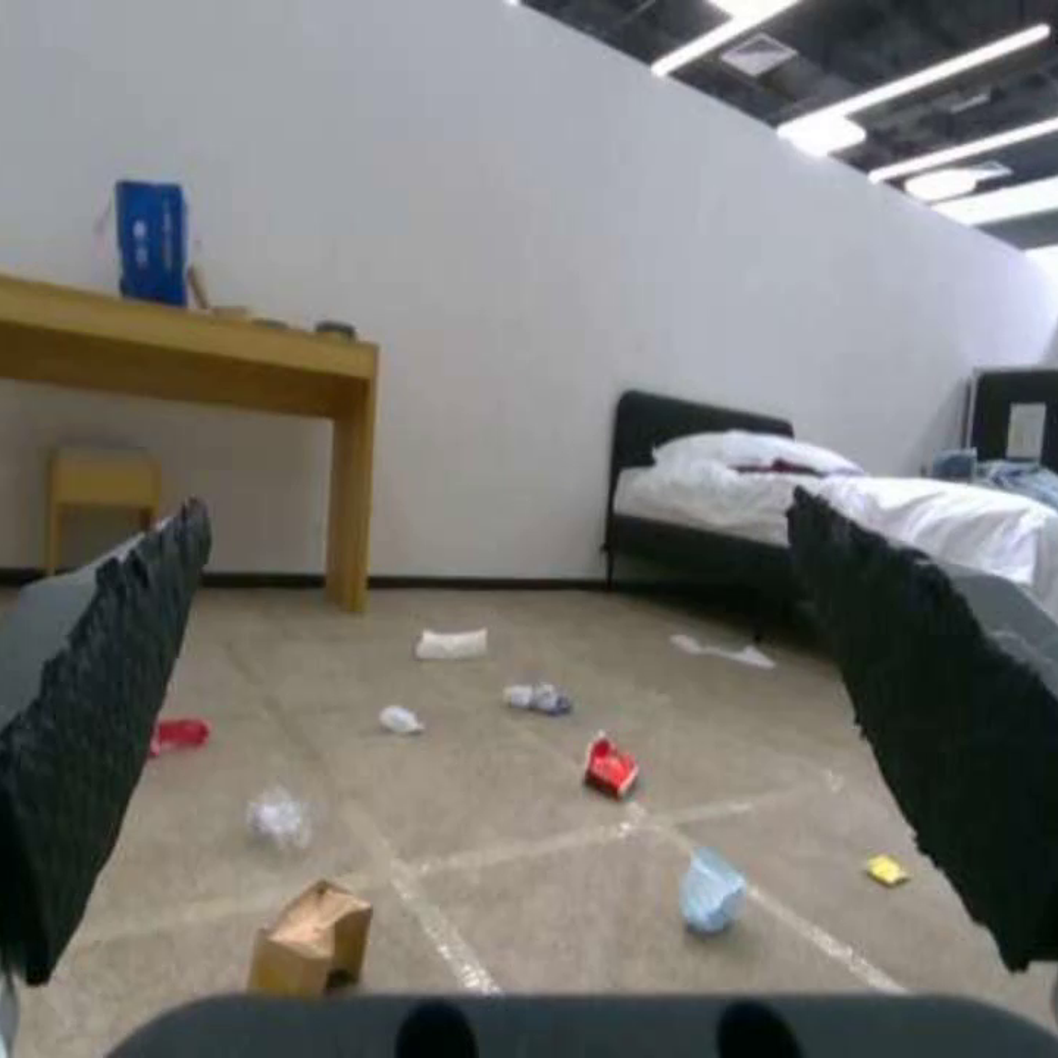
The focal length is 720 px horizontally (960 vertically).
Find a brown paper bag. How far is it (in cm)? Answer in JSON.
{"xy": [313, 945], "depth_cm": 80.0}
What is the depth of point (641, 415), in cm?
384.7
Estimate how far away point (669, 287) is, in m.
3.93
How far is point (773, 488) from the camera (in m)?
3.06
